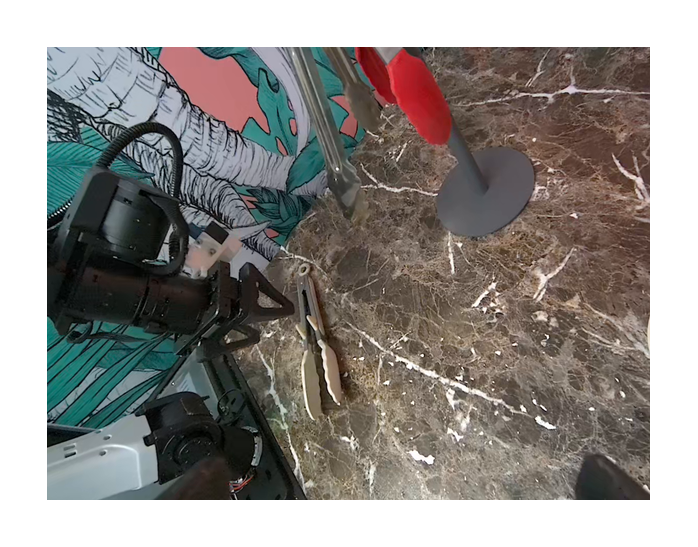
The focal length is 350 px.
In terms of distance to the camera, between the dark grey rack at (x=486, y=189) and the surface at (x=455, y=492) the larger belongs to the dark grey rack at (x=486, y=189).
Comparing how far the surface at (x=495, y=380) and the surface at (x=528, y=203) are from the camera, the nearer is the surface at (x=495, y=380).
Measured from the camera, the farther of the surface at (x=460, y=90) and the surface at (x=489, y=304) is the surface at (x=460, y=90).
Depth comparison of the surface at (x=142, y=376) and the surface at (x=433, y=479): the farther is the surface at (x=142, y=376).
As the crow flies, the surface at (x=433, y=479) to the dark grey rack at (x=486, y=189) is 34.3 cm.
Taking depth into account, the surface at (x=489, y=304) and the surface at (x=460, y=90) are 39.2 cm apart.
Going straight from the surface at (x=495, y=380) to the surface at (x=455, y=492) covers 11.2 cm.
